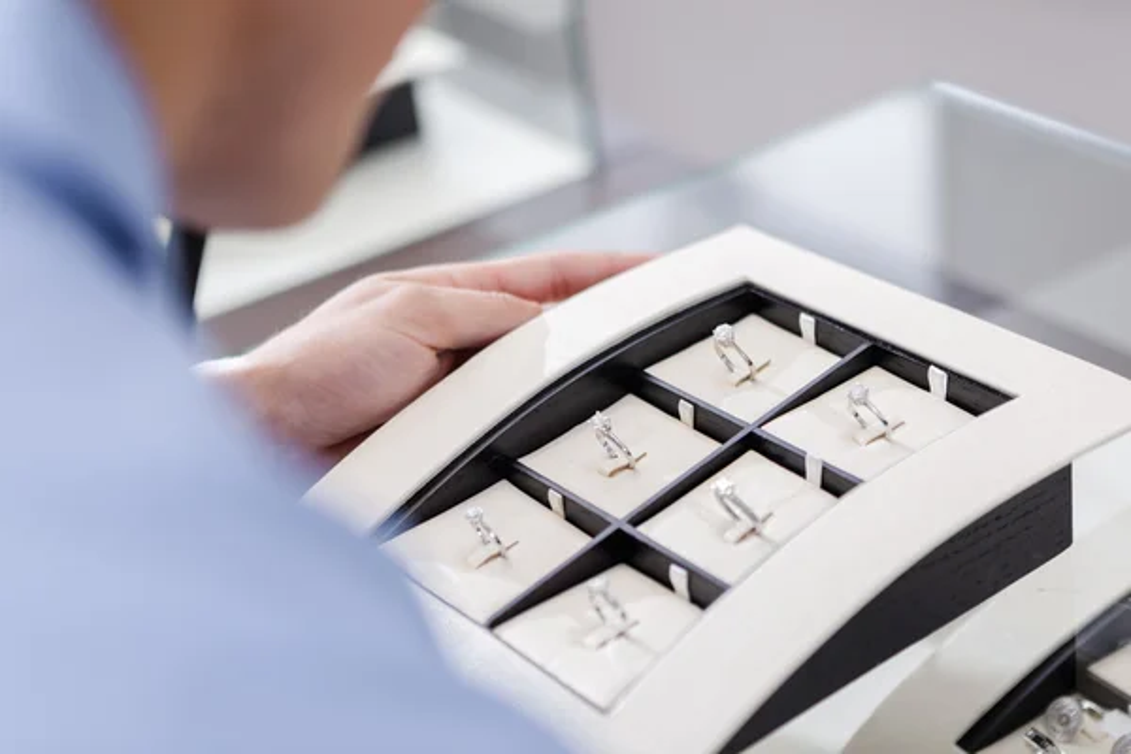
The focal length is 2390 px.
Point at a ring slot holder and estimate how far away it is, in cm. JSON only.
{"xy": [875, 438], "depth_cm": 70.0}
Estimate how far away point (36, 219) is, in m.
0.449
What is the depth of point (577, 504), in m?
0.706
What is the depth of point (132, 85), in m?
0.465
